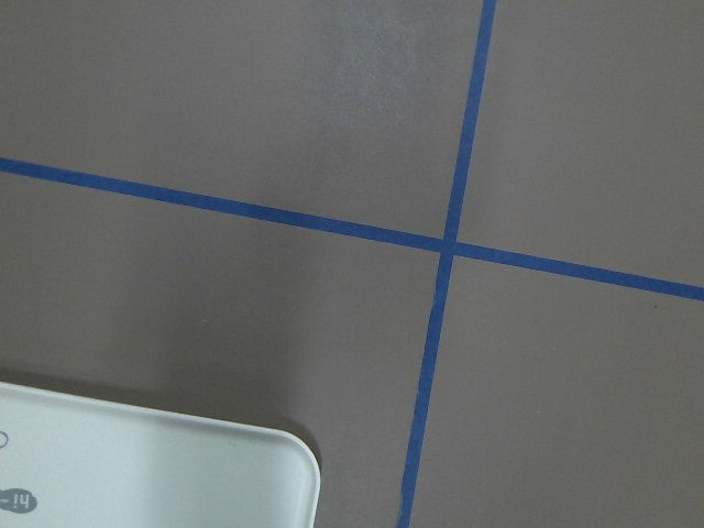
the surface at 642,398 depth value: 14.8 inches
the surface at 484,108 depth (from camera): 15.1 inches
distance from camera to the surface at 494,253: 14.9 inches
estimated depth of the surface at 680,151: 15.3 inches
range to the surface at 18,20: 14.7 inches
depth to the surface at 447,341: 14.6 inches
